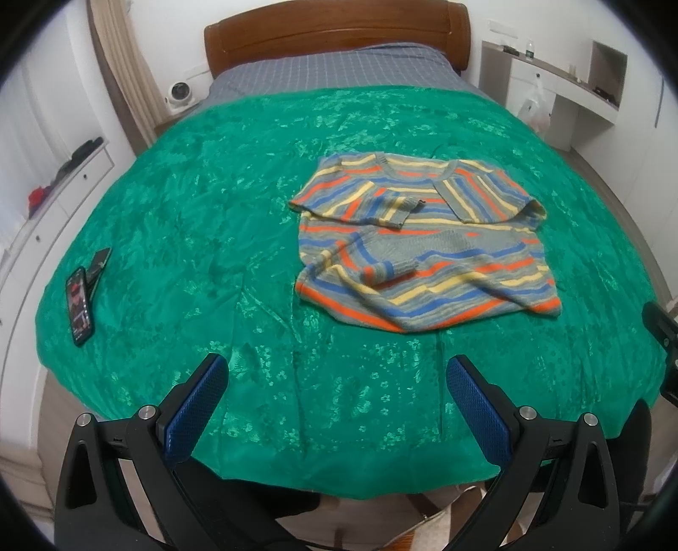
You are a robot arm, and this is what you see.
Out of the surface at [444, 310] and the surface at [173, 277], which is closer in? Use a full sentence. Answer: Comparing the surface at [444, 310] with the surface at [173, 277], the nearer to the camera is the surface at [444, 310].
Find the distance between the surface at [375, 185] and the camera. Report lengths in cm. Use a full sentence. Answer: Seen from the camera, the surface at [375, 185] lies at a depth of 41.2 cm.
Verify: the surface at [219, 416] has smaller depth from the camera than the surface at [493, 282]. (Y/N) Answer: Y
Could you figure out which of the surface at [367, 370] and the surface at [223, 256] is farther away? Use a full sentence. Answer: Of the surface at [367, 370] and the surface at [223, 256], the camera is farther from the surface at [223, 256].
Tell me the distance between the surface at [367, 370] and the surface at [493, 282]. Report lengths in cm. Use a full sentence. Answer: The surface at [493, 282] lies at a distance from the surface at [367, 370] of about 18.1 cm.
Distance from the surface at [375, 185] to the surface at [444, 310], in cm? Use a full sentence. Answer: The 3D distance between the surface at [444, 310] and the surface at [375, 185] comes to 24.6 cm.
